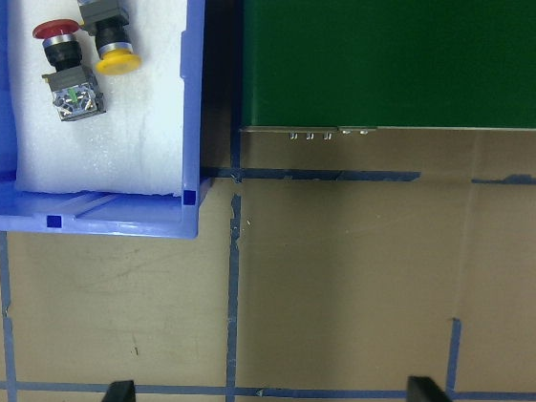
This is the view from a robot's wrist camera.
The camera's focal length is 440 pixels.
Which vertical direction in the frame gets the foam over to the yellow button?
up
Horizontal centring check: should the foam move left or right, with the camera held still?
right
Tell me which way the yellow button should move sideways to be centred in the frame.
right
